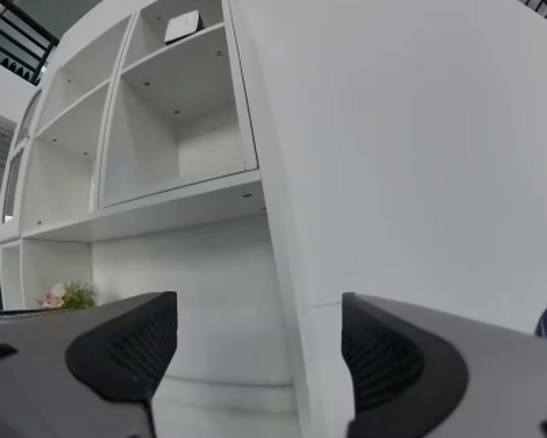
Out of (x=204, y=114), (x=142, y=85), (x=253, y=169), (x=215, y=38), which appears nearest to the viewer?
(x=253, y=169)

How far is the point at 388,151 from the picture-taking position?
1.427 feet

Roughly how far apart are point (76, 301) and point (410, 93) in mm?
1021

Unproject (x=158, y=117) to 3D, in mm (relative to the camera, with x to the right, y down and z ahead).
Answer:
(-299, -262, 447)

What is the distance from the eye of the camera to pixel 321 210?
449 mm

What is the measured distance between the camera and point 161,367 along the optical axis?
72 millimetres

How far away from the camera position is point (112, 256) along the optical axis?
546mm

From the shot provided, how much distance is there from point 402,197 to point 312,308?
12.19 inches

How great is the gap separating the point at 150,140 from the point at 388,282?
625mm

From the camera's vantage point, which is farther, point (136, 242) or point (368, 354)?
point (136, 242)

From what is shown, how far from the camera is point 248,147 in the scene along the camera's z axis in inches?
9.42

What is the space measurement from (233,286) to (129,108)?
472 millimetres

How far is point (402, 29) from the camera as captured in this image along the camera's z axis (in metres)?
0.452

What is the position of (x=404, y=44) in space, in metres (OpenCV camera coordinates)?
(0.418, -0.516, 0.447)

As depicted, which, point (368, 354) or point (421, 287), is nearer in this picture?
point (368, 354)

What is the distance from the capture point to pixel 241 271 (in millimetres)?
474

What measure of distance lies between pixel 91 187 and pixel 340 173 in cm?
83.3

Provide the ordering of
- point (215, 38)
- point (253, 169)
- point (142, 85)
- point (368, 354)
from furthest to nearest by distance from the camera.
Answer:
1. point (142, 85)
2. point (215, 38)
3. point (253, 169)
4. point (368, 354)

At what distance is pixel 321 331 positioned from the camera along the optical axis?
42.7 cm

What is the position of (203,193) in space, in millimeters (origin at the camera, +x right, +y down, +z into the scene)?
(-88, -31, 248)

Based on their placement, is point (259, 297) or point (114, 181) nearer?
point (114, 181)

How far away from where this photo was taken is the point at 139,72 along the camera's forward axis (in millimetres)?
323

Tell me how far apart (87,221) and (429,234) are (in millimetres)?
686
